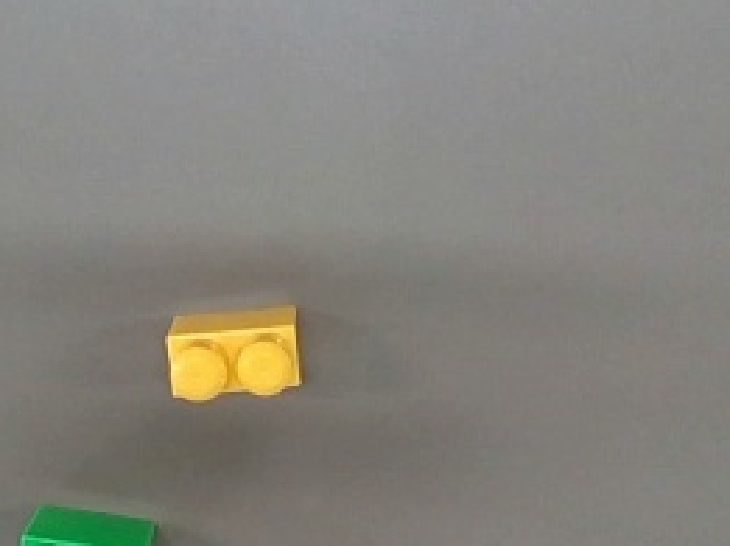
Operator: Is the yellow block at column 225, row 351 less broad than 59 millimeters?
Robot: Yes.
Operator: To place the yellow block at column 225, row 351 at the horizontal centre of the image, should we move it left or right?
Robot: Right.
